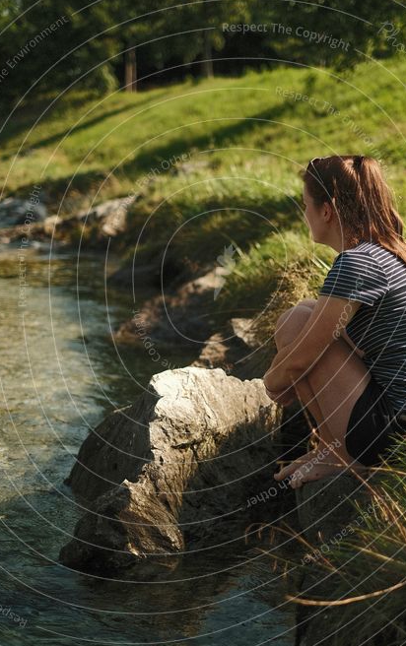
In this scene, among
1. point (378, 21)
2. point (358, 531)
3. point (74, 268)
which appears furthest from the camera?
point (74, 268)

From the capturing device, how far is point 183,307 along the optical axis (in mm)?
9756

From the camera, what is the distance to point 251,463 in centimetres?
559

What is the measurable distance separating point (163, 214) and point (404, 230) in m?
5.58

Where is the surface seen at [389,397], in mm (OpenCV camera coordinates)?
(940, 374, 4585)

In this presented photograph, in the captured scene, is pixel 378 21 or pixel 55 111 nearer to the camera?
pixel 378 21

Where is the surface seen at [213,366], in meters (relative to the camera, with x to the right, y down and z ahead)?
(0.09, 0.36, 7.61)

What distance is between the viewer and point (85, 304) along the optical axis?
11261mm

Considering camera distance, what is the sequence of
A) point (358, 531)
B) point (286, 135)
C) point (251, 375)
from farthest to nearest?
point (286, 135)
point (251, 375)
point (358, 531)

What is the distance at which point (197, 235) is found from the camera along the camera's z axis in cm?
1132

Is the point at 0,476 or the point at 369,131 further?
the point at 369,131

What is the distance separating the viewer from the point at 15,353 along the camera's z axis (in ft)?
29.1

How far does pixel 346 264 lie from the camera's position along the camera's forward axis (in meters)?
4.43

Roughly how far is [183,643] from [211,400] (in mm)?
1673

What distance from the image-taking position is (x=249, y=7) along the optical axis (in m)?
27.6

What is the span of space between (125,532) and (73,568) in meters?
0.32

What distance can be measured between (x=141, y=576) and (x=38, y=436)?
7.28 feet

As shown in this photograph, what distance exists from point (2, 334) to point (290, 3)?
264 inches

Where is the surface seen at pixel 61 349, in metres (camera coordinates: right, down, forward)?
(-1.40, 0.26, 9.12)

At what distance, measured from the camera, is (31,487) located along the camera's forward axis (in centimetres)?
583

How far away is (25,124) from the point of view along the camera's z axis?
111ft

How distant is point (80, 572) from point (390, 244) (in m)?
2.32
